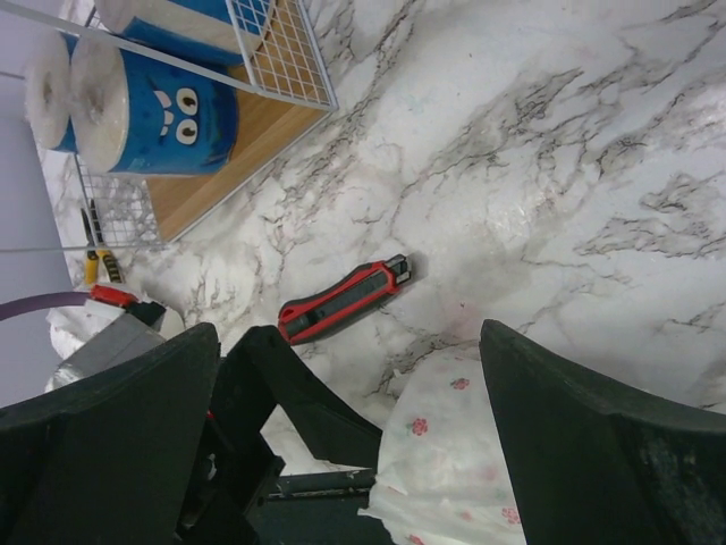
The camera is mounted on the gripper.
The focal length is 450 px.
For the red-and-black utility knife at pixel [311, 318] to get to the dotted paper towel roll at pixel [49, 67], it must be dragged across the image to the left.
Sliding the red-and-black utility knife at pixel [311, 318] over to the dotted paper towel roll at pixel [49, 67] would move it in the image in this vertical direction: up.
